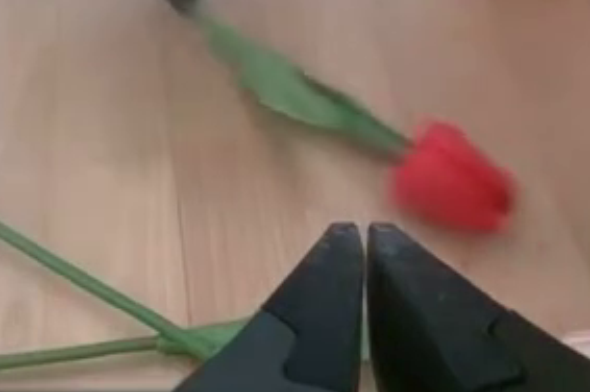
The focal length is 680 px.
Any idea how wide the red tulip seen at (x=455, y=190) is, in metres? 0.042
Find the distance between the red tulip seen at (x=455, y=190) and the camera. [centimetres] 23.9
